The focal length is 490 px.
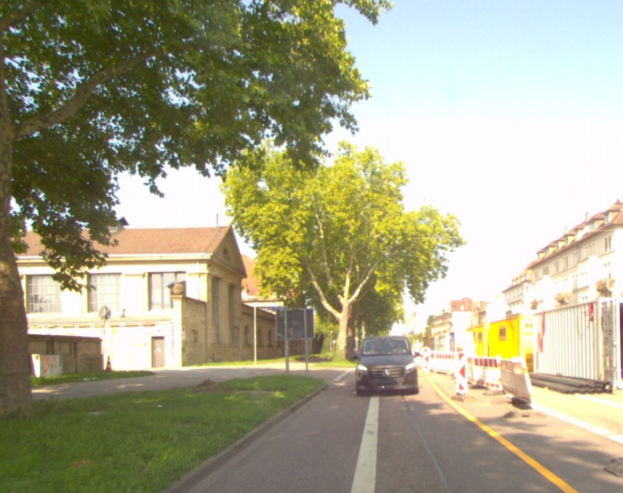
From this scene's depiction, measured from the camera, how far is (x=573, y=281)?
66712 millimetres

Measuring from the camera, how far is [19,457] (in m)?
6.36

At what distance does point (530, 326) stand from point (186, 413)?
1574 centimetres

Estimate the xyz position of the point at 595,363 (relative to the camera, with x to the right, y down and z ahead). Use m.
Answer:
(8.25, 3.24, 12.80)

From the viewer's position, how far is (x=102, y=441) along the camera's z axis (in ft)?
24.4

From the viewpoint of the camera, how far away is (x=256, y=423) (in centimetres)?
928

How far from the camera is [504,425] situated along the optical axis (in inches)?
342

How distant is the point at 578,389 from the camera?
12258 mm

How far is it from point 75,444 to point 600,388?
40.2ft

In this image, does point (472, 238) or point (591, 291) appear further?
point (591, 291)

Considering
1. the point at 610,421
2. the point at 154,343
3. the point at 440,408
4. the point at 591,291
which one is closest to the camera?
the point at 610,421

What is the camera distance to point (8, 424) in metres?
9.01

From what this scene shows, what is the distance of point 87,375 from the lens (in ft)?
66.8

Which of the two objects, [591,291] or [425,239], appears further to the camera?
[591,291]

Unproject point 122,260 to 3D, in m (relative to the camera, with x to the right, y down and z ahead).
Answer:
(-13.06, 1.28, 37.70)

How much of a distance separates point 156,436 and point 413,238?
3642 cm

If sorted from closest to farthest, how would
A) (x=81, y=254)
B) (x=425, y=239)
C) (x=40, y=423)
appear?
(x=40, y=423) < (x=81, y=254) < (x=425, y=239)

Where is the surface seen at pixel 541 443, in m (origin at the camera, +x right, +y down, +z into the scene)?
(3.67, 3.06, 6.95)

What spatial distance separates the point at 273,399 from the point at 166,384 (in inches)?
253

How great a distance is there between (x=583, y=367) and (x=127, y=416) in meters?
12.6

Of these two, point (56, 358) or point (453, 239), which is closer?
point (56, 358)

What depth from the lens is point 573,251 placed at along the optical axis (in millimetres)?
67229

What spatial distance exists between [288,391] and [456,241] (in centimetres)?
3063
